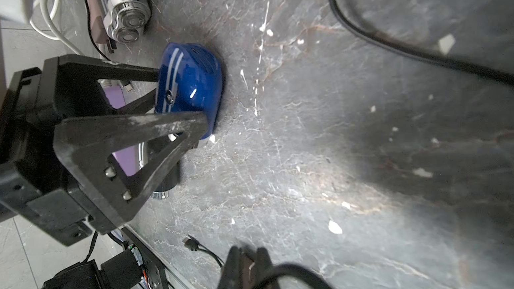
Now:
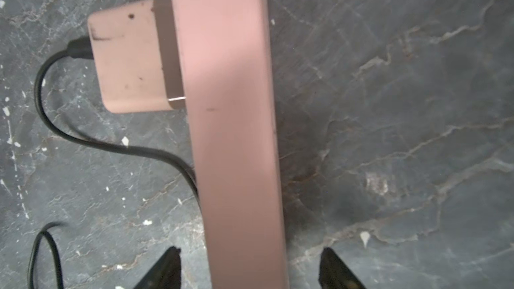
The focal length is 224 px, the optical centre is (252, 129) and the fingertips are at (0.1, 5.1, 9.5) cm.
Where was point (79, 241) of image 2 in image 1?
[305, 158]
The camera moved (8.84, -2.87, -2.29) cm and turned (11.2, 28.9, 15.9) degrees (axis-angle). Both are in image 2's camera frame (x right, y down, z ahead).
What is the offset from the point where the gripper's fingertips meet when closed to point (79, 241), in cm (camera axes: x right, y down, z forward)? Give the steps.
In image 1: (305, 158)
Lens distortion: small
Without the rotation = (305, 158) rotated by (-11.2, -28.9, -15.9) degrees = (203, 204)
Disparity in x = 203 - 79 = 124 px
Pixels from centre = 203 - 252 = -49 px
Depth = (focal length * move right - pixels from centre * move ahead) / disparity = (224 * 8.84 - (-49) * (-2.29)) / 124 = (1980.16 - 112.21) / 124 = 1867.95 / 124 = 15.1 cm
Right of the camera: about -11.7 cm
Down from the camera: about 7.1 cm
From the fingertips = (right, down, depth) - fingertips = (-11.7, 7.1, 15.1) - (0.1, 5.1, 9.5) = (-11.8, 2.0, 5.6) cm
Would the fingertips close on that exact spot? no
